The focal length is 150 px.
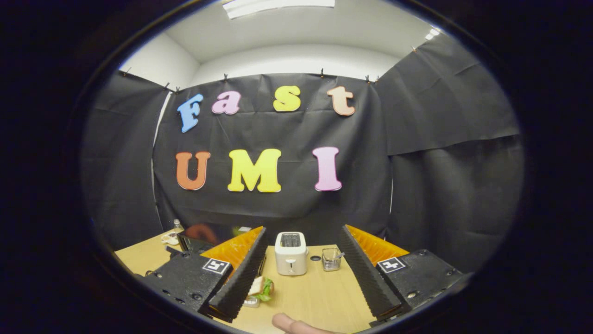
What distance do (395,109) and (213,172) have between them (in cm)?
129.9

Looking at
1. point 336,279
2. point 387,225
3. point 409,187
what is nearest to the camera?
point 336,279

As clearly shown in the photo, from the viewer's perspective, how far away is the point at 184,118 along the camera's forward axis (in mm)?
847

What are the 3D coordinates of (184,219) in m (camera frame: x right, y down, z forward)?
(-0.878, 0.425, 0.831)

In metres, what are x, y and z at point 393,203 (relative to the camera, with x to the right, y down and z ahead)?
(0.627, 0.250, 0.815)

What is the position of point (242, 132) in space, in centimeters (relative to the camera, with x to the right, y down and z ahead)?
(-36.4, -28.3, 89.6)

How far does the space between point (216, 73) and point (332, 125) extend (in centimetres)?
120.5

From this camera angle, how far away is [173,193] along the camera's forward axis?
2.745 feet

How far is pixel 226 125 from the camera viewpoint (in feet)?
2.96

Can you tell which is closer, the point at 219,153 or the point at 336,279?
the point at 336,279

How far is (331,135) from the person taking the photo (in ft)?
2.96

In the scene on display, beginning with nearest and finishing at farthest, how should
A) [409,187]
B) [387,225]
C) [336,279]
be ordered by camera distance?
[336,279], [409,187], [387,225]

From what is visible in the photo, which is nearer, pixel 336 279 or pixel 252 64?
pixel 336 279

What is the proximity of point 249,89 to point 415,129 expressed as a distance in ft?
3.72

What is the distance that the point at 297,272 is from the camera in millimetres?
467

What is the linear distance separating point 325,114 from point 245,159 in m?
0.62

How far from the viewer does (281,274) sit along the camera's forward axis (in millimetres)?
484

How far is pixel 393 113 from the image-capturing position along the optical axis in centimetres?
77.1

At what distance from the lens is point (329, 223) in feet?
2.83

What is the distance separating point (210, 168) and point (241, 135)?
0.33 metres

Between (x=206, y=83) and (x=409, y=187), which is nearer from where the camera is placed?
(x=409, y=187)

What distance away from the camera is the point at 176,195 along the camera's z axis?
33.04 inches

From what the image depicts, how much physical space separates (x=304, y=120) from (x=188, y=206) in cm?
109.0
